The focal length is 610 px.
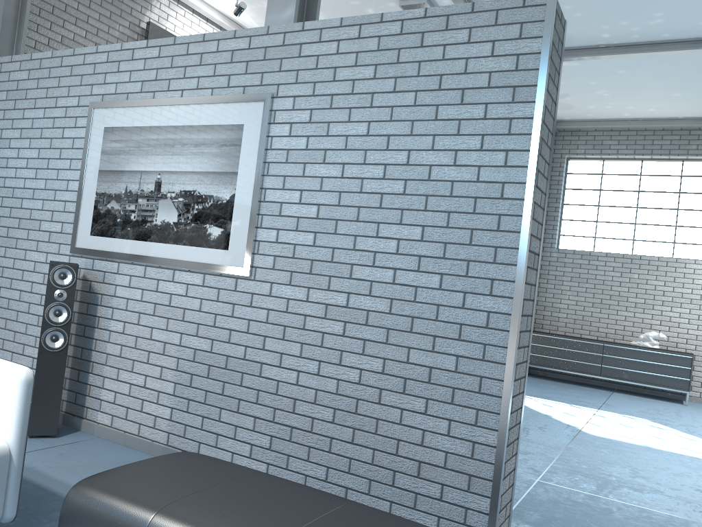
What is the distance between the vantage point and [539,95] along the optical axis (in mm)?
2645

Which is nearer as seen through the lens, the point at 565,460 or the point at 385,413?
the point at 385,413

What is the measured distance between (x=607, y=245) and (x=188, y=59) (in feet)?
25.2

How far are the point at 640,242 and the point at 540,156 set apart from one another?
24.4 feet

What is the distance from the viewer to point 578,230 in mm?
9665

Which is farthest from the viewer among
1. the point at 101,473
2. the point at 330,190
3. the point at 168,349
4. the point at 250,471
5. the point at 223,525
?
the point at 168,349

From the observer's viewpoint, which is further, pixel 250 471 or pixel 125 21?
pixel 125 21

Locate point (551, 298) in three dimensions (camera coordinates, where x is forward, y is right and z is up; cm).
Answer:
(959, 316, -56)

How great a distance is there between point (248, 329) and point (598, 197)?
781 centimetres

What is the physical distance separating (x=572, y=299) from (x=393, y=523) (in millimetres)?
8073

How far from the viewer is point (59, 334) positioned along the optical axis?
3622 mm

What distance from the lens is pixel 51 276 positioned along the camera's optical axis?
3.59 m

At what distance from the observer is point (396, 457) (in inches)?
111

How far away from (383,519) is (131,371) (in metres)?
2.15

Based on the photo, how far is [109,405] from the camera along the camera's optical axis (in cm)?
375

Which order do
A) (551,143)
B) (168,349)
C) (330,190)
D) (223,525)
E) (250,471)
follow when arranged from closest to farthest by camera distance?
(223,525)
(250,471)
(551,143)
(330,190)
(168,349)

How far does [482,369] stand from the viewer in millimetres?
2671

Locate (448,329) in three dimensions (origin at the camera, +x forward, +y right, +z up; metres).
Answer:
(2.76, 0.44, -0.30)

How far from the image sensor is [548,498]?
11.9ft

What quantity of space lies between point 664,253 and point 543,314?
77.7 inches

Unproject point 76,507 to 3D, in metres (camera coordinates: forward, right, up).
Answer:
(2.10, -0.95, -0.84)

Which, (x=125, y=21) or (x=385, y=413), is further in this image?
(x=125, y=21)

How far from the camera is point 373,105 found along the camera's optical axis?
304cm
